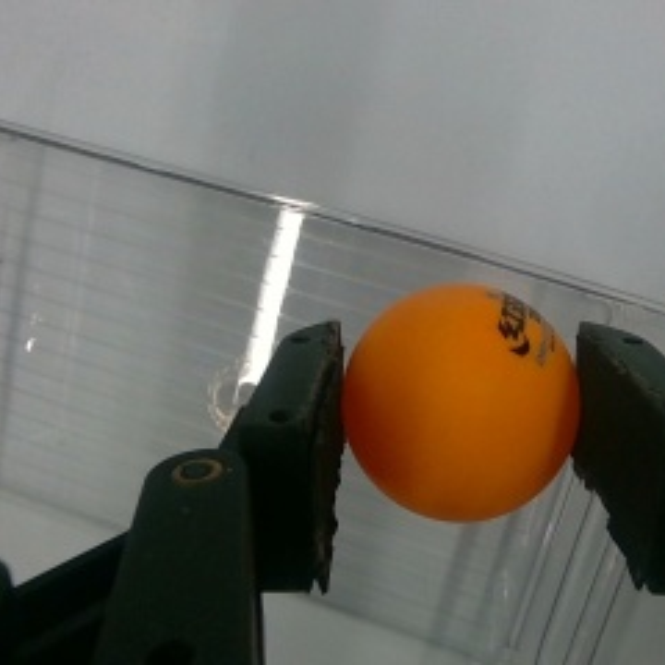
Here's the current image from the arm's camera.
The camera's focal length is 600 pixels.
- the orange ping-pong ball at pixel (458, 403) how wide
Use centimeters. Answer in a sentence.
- To fit around the orange ping-pong ball at pixel (458, 403), the fingers should spread 3.4 cm.
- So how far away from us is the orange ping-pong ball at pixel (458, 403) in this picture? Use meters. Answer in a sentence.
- In this image, the depth of the orange ping-pong ball at pixel (458, 403) is roughly 0.080 m.
